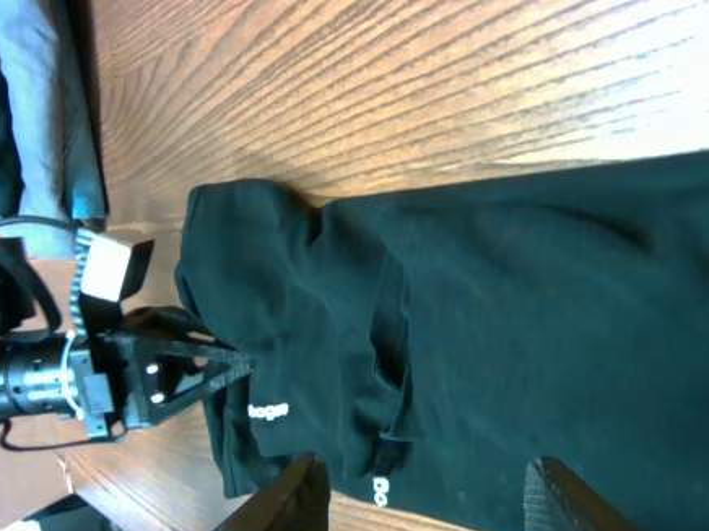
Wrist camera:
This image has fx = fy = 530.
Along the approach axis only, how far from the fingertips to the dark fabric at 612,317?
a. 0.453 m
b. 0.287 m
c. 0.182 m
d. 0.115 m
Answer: d
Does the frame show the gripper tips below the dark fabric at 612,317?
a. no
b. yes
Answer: b
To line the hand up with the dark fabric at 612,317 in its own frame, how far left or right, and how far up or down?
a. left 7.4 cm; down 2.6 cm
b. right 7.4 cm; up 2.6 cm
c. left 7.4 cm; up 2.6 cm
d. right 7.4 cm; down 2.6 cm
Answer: d
